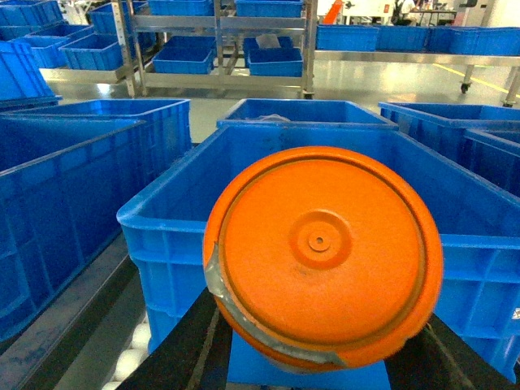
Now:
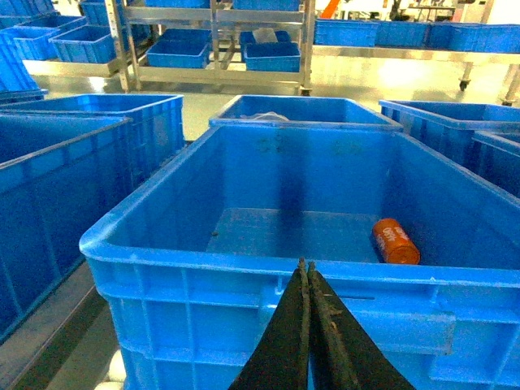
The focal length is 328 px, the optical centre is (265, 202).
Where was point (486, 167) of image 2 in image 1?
[476, 162]
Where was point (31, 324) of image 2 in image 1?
[62, 301]
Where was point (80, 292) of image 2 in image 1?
[102, 276]
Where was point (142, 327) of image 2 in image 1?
[167, 289]
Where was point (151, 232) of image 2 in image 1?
[170, 215]
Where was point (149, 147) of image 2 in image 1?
[159, 148]
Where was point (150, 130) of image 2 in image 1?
[160, 132]
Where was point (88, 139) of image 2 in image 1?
[107, 139]
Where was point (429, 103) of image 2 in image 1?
[427, 105]
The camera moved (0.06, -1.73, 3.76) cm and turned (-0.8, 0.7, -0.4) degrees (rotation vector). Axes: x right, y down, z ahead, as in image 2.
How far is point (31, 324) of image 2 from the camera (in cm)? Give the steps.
In image 1: (62, 301)
Lens distortion: small
Without the rotation = (62, 301) rotated by (0.8, -0.7, 0.4) degrees = (57, 295)
Shift in y = 295 - 324 = -29 px
Pixels from centre = 295 - 202 = 93 px
Depth = (focal length · move down - pixels from centre · move ahead) / shift = (328 · (-1.73) - 93 · 3.76) / (-29) = (-567.44 - 349.68) / (-29) = -917.12 / (-29) = 31.6 cm
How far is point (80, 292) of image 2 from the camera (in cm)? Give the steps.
In image 1: (102, 276)
Lens distortion: small
Without the rotation = (102, 276) rotated by (0.8, -0.7, 0.4) degrees = (97, 270)
Shift in y = 270 - 292 = -22 px
Pixels from centre = 270 - 202 = 68 px
Depth = (focal length · move down - pixels from centre · move ahead) / shift = (328 · (-1.73) - 68 · 3.76) / (-22) = (-567.44 - 255.68) / (-22) = -823.12 / (-22) = 37.4 cm
